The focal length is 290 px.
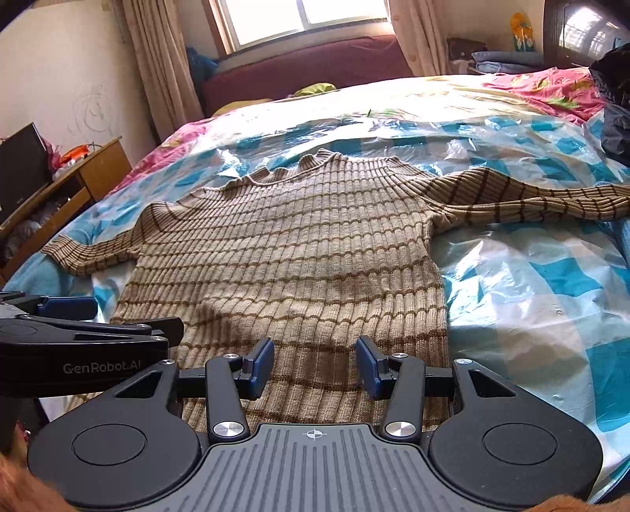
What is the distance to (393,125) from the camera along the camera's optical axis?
0.540 metres

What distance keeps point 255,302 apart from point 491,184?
0.275 metres

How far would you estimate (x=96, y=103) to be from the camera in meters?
1.481

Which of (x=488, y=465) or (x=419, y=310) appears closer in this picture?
(x=488, y=465)

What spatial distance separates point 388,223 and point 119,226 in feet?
1.659

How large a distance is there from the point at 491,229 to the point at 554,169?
21.1cm

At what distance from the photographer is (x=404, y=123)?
55.0 centimetres

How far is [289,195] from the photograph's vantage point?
15.09 inches

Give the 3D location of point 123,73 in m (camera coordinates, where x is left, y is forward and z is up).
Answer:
(1.626, 1.652, 1.671)

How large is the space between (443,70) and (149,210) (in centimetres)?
204.5

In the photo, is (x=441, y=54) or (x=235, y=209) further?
(x=441, y=54)

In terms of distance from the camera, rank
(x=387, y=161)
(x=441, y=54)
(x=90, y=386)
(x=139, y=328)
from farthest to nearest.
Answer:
(x=441, y=54) > (x=387, y=161) > (x=139, y=328) > (x=90, y=386)

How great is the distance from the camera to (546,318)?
5.77 inches

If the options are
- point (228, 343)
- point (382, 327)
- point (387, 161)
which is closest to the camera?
point (382, 327)

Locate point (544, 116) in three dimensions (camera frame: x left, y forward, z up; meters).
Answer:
(-0.520, 0.446, 0.353)

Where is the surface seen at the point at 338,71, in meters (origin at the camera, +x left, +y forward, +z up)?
(-0.160, 1.765, 1.442)

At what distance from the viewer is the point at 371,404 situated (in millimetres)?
166

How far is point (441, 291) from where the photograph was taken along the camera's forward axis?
20.9 centimetres

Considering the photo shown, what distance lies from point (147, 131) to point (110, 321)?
8.285 feet

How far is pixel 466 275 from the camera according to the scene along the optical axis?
0.723 feet

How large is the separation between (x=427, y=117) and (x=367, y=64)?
5.189 feet

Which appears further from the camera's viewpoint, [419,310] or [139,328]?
[419,310]

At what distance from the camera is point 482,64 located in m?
1.096
